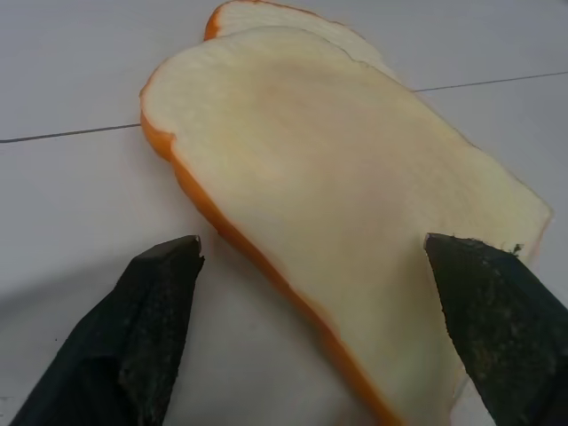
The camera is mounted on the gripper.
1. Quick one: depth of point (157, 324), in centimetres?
~7.1 centimetres.
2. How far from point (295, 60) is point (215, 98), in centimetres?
~4.1 centimetres.
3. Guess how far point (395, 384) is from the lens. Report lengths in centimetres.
~8.6 centimetres.
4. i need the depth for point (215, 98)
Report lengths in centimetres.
~10.4 centimetres.
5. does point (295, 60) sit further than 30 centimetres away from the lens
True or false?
False.
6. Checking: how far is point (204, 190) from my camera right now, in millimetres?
~90 millimetres.
